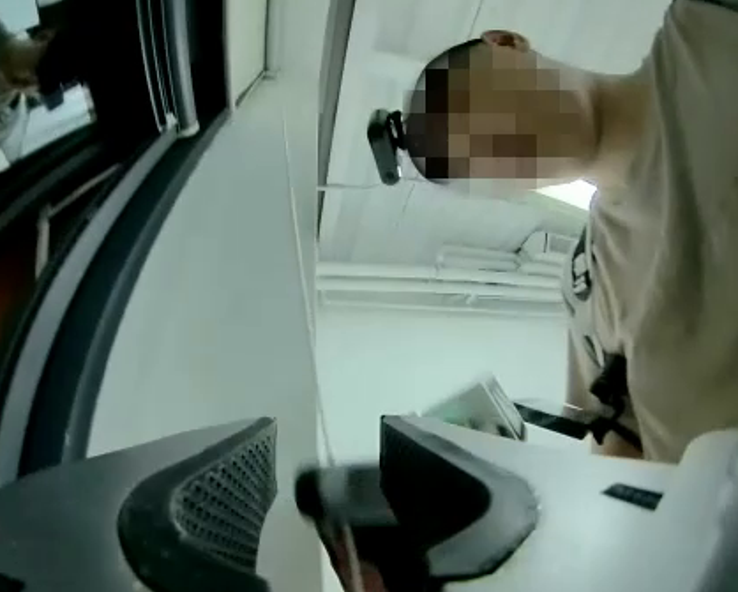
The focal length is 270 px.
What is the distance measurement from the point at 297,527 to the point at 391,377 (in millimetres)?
1875

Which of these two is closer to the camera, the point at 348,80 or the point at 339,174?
the point at 348,80

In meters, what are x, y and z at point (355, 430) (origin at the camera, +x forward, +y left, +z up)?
(1.735, 0.074, -0.926)

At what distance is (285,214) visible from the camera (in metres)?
0.405

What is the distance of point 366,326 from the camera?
2204 millimetres

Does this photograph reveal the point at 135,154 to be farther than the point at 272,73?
No

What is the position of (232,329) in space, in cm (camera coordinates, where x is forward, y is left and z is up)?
(27.9, 15.5, -4.0)

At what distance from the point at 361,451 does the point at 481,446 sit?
187.0cm

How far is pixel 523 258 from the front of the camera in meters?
2.327

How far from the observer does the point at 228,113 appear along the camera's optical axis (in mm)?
554

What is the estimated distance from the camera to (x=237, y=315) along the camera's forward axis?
291 millimetres

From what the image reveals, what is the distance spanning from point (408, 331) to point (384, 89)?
68.68 inches

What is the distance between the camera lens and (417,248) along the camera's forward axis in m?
2.245

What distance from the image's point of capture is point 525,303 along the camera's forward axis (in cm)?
262.3

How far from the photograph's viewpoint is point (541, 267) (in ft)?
7.584

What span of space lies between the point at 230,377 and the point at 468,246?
2350 mm

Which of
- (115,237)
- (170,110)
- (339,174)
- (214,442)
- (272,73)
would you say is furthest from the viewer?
(339,174)

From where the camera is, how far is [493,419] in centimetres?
17.4

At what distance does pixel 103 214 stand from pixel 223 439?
34.4 centimetres

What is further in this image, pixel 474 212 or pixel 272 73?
pixel 474 212

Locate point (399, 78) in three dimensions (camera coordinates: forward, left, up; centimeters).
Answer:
(110.6, -18.4, 106.7)

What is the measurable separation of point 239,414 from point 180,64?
1.848ft

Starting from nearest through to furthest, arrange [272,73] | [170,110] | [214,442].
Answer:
1. [214,442]
2. [170,110]
3. [272,73]
